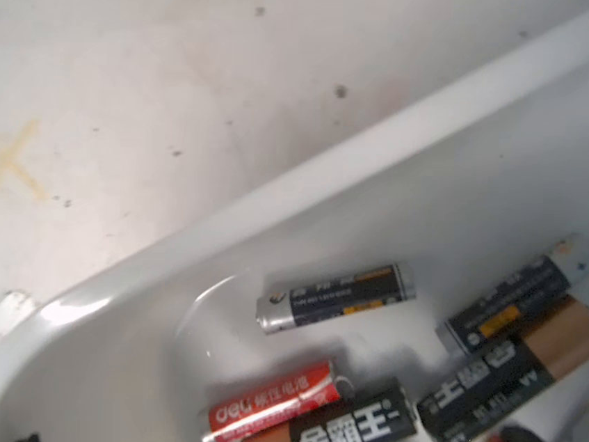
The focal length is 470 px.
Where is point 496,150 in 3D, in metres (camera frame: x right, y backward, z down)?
(0.053, -0.129, -0.018)

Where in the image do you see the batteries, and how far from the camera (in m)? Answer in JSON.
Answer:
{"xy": [324, 440], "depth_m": 0.134}

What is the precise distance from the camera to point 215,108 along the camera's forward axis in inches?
5.36

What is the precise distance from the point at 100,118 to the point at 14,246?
5.0cm

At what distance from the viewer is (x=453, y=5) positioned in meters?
0.13

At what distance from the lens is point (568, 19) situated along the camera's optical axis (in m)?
0.12

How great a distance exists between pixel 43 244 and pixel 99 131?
0.04 meters

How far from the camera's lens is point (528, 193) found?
130mm

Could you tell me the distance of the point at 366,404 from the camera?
0.14m

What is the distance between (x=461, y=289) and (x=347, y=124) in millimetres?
52

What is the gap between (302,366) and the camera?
0.465 ft

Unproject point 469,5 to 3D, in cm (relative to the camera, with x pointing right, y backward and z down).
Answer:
(4.6, -12.6, -5.4)

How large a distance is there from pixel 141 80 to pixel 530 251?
11.9cm

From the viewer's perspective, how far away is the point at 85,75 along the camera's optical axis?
138mm

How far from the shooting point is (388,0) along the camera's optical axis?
128 mm
